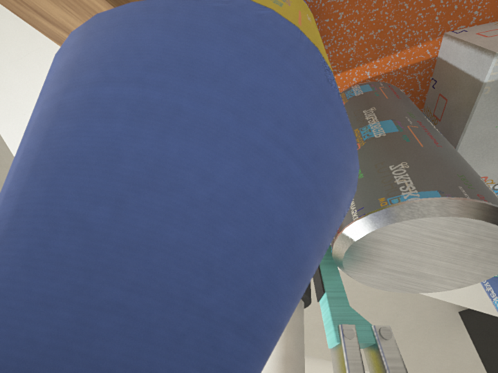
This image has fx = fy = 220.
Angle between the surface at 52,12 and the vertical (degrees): 90
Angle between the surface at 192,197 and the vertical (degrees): 27
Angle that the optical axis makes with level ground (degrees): 46
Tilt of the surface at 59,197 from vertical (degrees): 27
